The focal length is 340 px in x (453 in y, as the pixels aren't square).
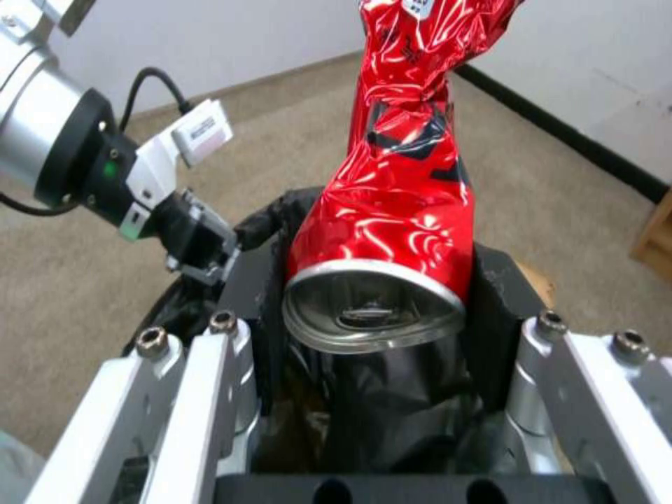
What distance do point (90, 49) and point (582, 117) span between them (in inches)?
57.96

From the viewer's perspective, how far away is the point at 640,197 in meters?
1.08

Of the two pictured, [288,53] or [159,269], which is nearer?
[159,269]

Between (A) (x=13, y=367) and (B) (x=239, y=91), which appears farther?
(B) (x=239, y=91)

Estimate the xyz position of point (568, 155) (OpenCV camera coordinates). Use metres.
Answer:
(0.790, -0.249, 1.170)

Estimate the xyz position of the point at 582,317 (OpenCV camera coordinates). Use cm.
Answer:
(54.9, 11.1, 76.4)

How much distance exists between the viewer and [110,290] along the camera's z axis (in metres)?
0.65

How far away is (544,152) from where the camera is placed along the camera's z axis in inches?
45.78

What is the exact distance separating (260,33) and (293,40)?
0.13 metres

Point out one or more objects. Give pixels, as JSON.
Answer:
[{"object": "crushed red can", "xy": [398, 202]}]

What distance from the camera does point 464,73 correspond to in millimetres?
1418

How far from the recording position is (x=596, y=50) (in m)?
1.09

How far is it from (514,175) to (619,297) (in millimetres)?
380

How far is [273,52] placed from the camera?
1151 mm

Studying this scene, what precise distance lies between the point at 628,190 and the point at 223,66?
132.5 cm

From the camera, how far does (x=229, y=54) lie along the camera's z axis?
1.06m

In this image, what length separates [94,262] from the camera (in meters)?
0.68

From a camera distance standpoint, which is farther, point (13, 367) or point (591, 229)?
point (591, 229)
